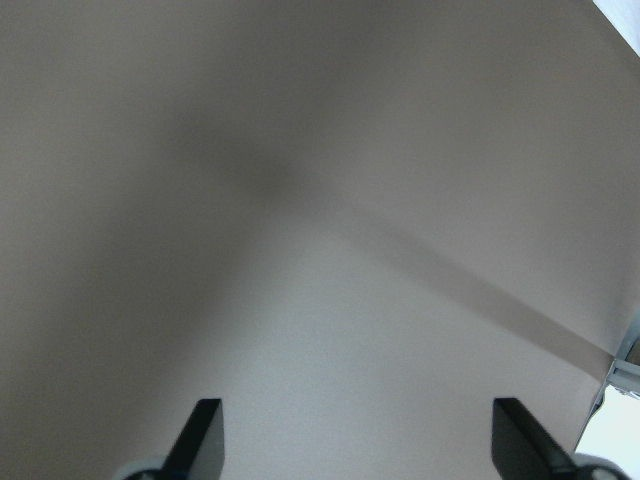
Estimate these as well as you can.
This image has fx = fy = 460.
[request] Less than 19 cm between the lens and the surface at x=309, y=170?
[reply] No
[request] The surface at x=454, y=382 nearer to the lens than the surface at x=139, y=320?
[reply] No
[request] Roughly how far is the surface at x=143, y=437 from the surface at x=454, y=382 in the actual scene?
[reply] 28.6 cm
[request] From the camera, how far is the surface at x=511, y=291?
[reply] 47.9 cm
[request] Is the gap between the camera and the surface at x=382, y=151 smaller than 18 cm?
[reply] No
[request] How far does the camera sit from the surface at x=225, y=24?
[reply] 34.8 cm
